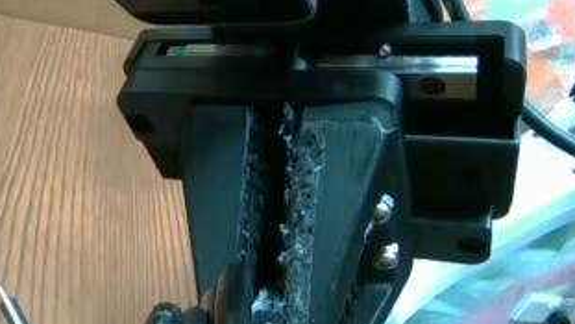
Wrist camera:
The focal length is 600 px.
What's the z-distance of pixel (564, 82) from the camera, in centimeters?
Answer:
approximately 109.6 cm
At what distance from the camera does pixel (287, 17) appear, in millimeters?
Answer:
approximately 131 mm
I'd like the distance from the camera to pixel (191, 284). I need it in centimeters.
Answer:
approximately 55.5 cm
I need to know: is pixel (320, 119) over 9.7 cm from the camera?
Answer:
yes
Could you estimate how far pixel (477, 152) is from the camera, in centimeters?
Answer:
approximately 16.1 cm
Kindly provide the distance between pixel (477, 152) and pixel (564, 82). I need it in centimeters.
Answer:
approximately 104.0 cm
